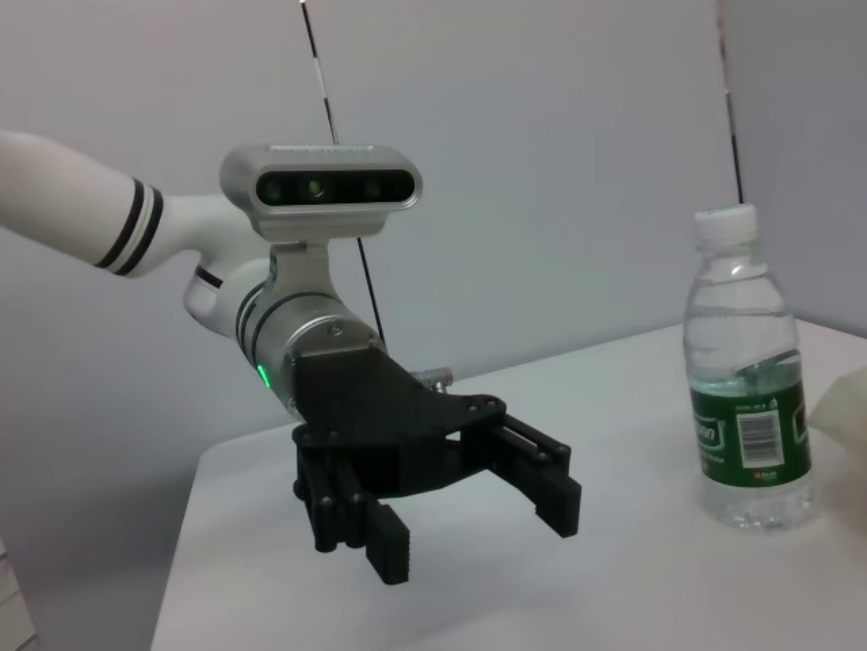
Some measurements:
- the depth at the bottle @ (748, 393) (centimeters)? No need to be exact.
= 44
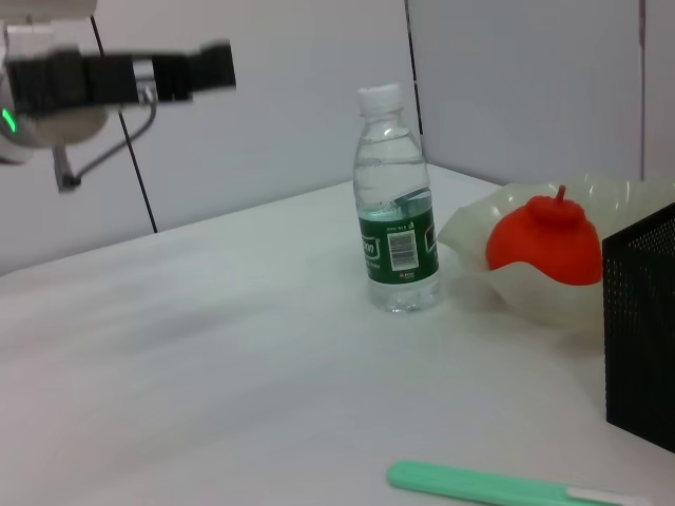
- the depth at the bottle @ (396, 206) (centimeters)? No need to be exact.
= 48
